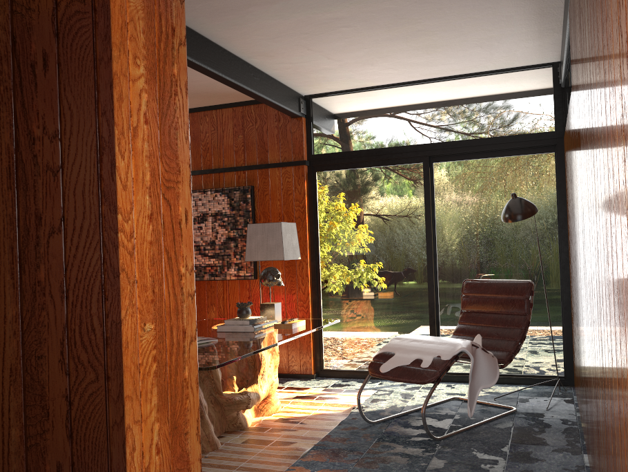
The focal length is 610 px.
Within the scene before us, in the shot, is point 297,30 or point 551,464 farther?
point 297,30

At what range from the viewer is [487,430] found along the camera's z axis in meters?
3.74

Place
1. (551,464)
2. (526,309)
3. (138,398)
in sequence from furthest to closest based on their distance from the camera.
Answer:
1. (526,309)
2. (551,464)
3. (138,398)

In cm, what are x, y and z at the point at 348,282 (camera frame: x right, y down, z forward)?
(31, 42, 548)

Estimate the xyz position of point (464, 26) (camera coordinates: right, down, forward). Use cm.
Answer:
(99, -137, 401)

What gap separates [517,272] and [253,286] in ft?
7.73

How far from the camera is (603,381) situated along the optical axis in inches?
78.8

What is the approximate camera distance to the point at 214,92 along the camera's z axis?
542 cm

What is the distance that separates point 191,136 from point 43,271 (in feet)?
16.0

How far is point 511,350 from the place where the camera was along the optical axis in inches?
163

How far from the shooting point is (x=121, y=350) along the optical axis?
146 centimetres

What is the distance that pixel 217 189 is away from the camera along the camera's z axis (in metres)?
5.80

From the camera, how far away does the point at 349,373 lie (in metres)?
5.45

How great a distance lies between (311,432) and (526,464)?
52.2 inches

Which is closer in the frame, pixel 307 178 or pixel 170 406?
pixel 170 406

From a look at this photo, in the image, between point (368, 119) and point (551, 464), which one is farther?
point (368, 119)

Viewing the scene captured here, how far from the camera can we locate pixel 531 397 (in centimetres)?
450

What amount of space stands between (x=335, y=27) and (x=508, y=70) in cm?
178

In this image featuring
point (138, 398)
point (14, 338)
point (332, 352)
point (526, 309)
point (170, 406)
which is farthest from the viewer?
point (332, 352)

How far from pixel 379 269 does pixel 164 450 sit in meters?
3.91

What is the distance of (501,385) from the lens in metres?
4.95

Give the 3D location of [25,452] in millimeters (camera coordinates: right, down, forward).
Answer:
(-557, 419, 1186)

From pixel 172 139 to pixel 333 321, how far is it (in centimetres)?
290
